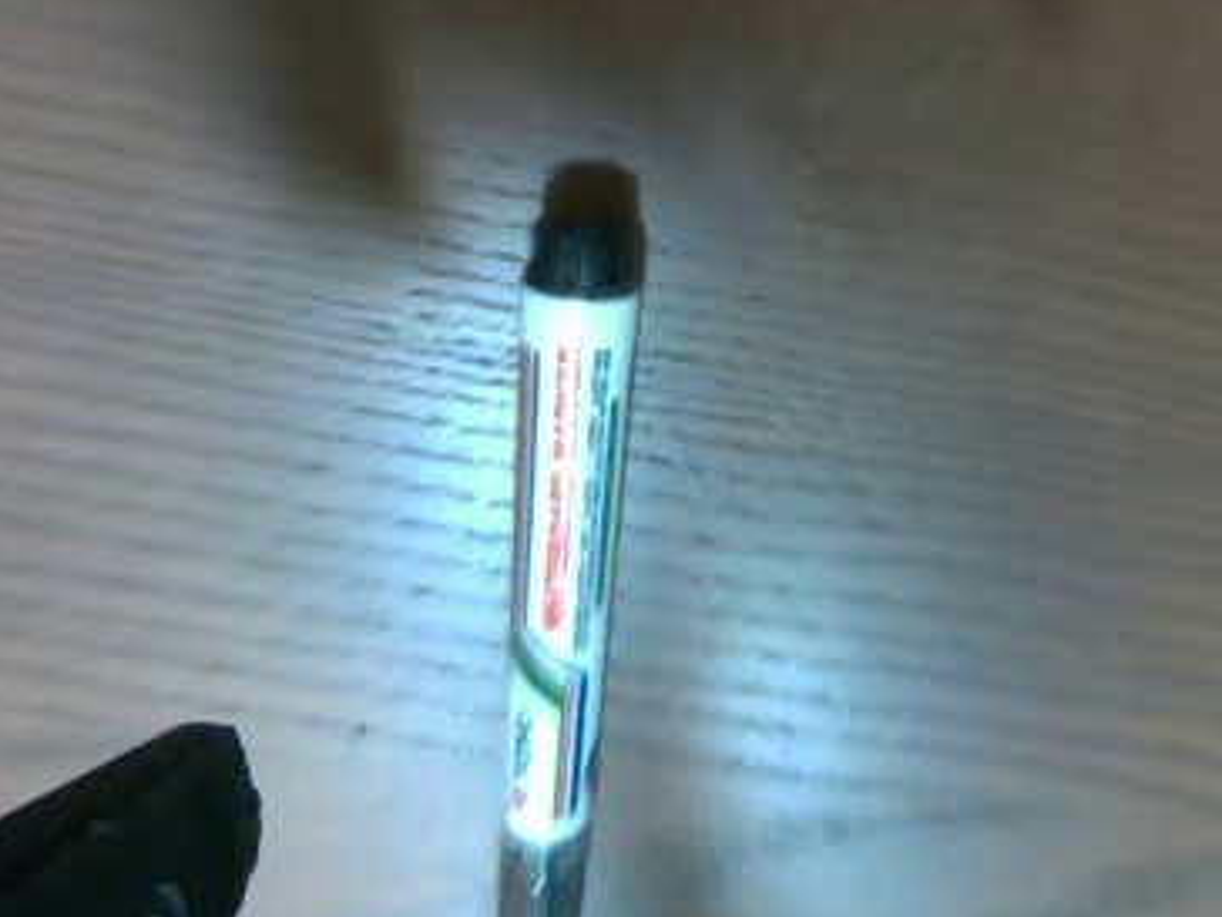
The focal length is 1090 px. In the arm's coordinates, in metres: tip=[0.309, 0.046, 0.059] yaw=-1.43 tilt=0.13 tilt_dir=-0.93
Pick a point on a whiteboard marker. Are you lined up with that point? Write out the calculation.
Whiteboard marker: at (575, 354)
Going straight down, the gripper lands at: (687, 440)
Error right in the picture ≈ -0.015 m
Error up in the picture ≈ 0.019 m
Picture right, in the arm's axes = (cos(yaw), sin(yaw)) = (cos(-1.43), sin(-1.43)) = (0.140, -0.990)
Picture up, in the arm's axes = (-sin(yaw), cos(yaw)) = (0.990, 0.140)
Move = error right · picture right + error up · picture up = -0.015 · (0.140, -0.990) + 0.019 · (0.990, 0.140) = (0.017, 0.018) m
Goal = tip + move = (0.309, 0.046) + (0.017, 0.018) = (0.326, 0.064) m
Distance to move = √(0.017² + 0.018²) = 0.025 m
Lined up (within 0.02 m)? 0.025 ≥ 0.02, so no
